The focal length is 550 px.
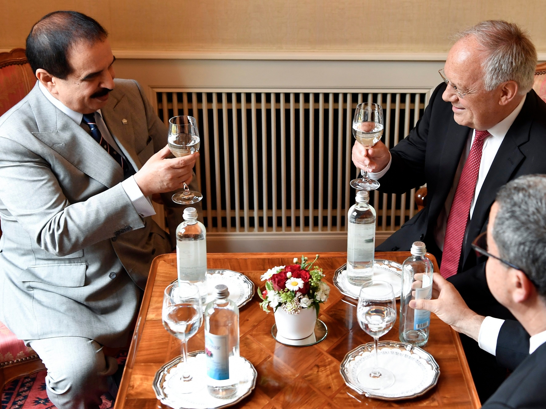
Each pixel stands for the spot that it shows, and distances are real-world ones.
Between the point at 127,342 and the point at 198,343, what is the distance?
2.04 ft

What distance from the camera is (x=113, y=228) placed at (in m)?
1.73

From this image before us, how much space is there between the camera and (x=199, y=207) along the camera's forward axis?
2351 millimetres

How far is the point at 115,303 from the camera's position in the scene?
1.87 meters

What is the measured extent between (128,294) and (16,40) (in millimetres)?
1592

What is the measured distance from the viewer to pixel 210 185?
119 inches

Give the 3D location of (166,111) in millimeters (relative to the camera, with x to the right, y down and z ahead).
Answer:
(-543, -474, 2836)

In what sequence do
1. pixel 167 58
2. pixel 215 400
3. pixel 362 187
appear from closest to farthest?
1. pixel 215 400
2. pixel 362 187
3. pixel 167 58

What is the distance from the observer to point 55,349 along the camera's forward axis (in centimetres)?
170

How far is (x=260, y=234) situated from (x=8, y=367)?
1620 mm

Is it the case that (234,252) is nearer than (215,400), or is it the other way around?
(215,400)

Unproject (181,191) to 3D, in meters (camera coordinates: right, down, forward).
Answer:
(-0.37, -0.05, 2.23)

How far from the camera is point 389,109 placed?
286 centimetres

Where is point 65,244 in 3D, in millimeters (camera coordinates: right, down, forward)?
(-632, 122, 1702)

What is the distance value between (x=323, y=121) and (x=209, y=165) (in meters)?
0.65

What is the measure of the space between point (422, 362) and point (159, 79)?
203 centimetres

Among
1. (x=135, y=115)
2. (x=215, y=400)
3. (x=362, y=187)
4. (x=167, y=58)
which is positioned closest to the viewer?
(x=215, y=400)

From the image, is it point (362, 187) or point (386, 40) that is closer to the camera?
point (362, 187)

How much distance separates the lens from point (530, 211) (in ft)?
3.06

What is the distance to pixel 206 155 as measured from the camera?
115 inches

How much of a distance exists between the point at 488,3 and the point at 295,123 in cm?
111

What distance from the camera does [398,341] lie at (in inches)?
52.9

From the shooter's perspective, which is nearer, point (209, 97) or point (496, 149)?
point (496, 149)
